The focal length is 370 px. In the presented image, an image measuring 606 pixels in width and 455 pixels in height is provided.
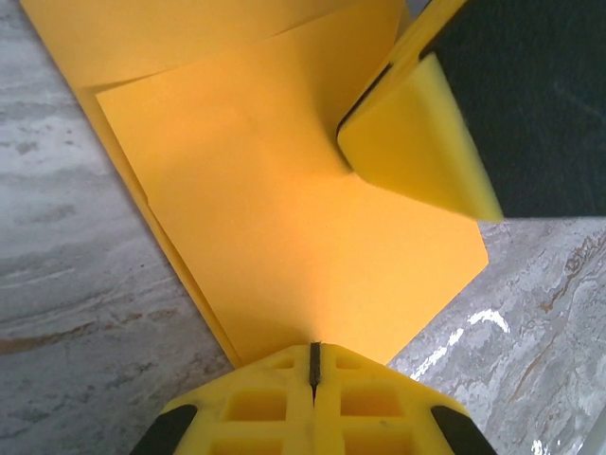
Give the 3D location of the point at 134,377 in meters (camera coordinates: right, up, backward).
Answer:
(-0.035, -0.030, -0.075)

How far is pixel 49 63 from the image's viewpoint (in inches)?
2.59

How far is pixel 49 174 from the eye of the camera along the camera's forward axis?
2.61 inches

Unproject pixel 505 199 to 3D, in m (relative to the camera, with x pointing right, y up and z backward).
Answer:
(0.037, 0.005, -0.069)

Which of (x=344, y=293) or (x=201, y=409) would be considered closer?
(x=201, y=409)

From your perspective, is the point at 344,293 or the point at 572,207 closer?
the point at 572,207

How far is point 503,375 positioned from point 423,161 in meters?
0.112

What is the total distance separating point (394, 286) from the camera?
11.0 centimetres

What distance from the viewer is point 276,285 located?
0.296 ft

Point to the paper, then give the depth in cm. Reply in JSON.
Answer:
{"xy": [285, 218], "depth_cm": 9.1}

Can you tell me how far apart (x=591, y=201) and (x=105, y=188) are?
0.292ft

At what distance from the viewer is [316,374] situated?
7.3cm

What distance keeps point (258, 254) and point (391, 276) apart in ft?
0.142

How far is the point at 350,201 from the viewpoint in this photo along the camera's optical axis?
0.331 ft

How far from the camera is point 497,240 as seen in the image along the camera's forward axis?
0.454 feet

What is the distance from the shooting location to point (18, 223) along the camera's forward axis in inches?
2.53

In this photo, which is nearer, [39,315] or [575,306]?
[39,315]

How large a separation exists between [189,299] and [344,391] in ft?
0.122
